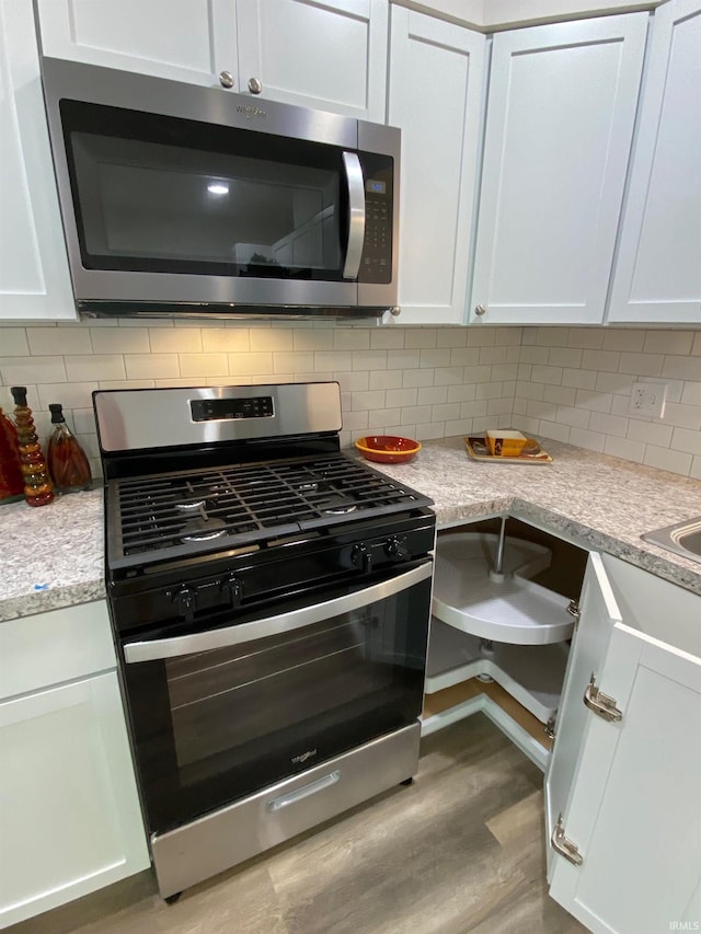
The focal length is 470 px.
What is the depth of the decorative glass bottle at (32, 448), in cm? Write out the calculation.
Edge pixels: (24, 387), (41, 506)
Actual span ≈ 30.4 cm
Span in pixels = √((41 − 24)² + (506 − 387)²) = 120 px
Depth = focal length × actual span ÷ span in pixels = 470 × 30.4 ÷ 120 = 119.1 cm
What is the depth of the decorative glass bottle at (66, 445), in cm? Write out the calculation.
Edge pixels: (53, 404), (75, 491)
Actual span ≈ 24.6 cm
Span in pixels = √((75 − 53)² + (491 − 404)²) = 90 px
Depth = focal length × actual span ÷ span in pixels = 470 × 24.6 ÷ 90 = 128.5 cm
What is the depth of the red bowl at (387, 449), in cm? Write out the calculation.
Edge pixels: (354, 446), (420, 450)
Actual span ≈ 23.0 cm
Span in pixels = √((420 − 354)² + (450 − 446)²) = 66 px
Depth = focal length × actual span ÷ span in pixels = 470 × 23.0 ÷ 66 = 163.8 cm
